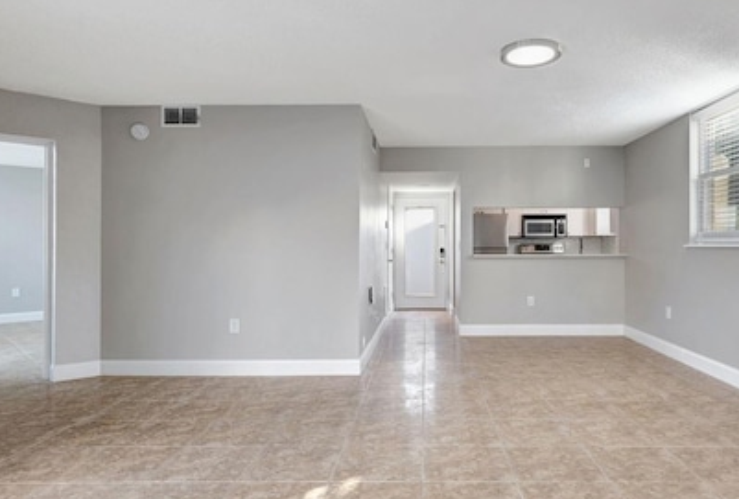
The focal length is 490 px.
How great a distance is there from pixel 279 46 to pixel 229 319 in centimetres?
240

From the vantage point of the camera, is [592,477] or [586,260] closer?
[592,477]

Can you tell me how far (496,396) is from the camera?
3.61 metres

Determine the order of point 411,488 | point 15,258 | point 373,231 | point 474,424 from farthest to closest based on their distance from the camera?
point 15,258 > point 373,231 > point 474,424 > point 411,488

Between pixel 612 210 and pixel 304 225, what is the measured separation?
4002 mm

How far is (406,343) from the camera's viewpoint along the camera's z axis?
5776mm

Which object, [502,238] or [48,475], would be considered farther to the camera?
[502,238]

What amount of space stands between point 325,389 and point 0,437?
202 centimetres

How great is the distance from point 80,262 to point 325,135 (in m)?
2.37

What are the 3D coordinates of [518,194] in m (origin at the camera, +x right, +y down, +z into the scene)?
(1.91, -0.71, 6.09)

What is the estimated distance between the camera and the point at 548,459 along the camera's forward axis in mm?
2514

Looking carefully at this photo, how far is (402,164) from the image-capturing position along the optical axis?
6216 millimetres

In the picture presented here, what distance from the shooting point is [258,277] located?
172 inches

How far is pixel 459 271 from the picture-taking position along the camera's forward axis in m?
6.33

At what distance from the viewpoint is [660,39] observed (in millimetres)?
2749

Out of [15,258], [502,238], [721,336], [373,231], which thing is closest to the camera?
[721,336]

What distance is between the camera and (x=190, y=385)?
409 cm

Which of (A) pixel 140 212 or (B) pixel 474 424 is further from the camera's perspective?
(A) pixel 140 212

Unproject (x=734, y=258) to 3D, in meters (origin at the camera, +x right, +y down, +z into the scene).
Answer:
(2.91, 0.07, 3.71)

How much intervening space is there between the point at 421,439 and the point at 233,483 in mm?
1050

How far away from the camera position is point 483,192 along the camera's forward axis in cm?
614

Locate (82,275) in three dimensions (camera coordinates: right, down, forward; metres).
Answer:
(-2.45, 0.22, 4.38)

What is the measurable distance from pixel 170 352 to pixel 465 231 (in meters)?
3.66
